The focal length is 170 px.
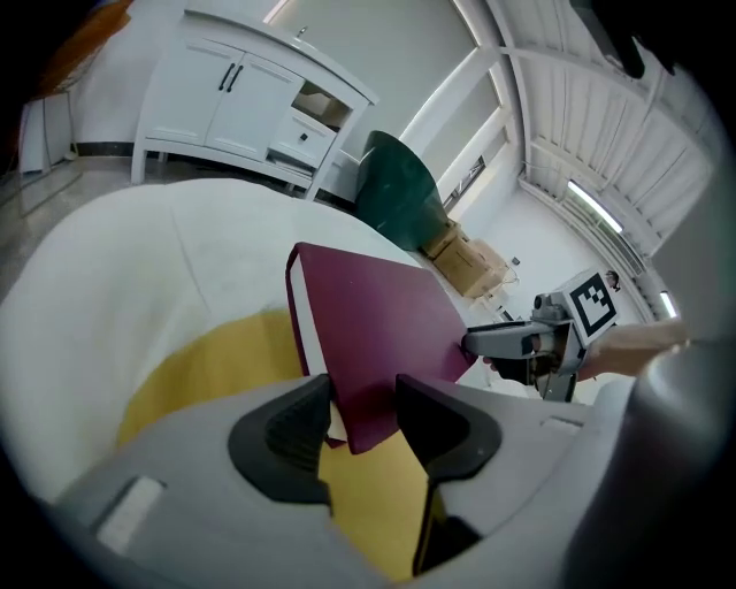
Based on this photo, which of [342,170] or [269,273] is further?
[342,170]

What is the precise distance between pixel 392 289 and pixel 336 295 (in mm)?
50

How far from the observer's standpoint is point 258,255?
21.8cm

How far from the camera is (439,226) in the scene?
1.58 metres

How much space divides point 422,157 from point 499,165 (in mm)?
1751

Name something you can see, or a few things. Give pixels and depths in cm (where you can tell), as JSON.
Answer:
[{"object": "white cabinet", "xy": [243, 104]}, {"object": "green chair", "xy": [398, 183], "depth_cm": 101.7}, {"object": "book", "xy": [369, 322], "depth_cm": 11.7}]

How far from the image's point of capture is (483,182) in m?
2.30

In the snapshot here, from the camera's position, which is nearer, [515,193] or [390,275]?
[390,275]

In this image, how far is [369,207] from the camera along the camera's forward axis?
1210 millimetres

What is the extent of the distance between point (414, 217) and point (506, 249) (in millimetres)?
3431

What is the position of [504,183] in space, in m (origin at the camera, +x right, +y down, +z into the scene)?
(2.589, -2.152, 2.459)

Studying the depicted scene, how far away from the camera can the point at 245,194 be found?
250 mm

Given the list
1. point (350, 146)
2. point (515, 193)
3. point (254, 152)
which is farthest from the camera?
point (515, 193)

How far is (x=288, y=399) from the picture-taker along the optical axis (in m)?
0.06

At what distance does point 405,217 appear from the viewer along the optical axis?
47.85 inches

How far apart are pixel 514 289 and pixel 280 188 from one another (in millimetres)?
4427

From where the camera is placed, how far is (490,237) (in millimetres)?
3437

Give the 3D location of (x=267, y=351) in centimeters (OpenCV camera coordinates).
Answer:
(-9.4, 5.2, 14.7)
